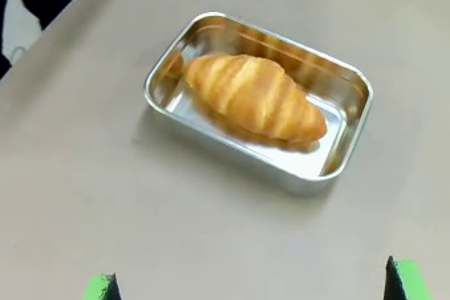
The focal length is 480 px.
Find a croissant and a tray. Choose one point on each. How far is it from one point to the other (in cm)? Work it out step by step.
Croissant: at (250, 90), depth ≈ 42.9 cm
Tray: at (336, 85), depth ≈ 45.2 cm
Gap across the image ≈ 8.3 cm
Depth gap = 45.2 − 42.9 = 2.3 cm
Straight-line distance = √(gap across the image² + depth gap²) = √(8.3² + 2.3²) = 8.6 cm
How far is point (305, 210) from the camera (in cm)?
42.0
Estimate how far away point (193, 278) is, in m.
0.381
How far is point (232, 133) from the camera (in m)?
0.449
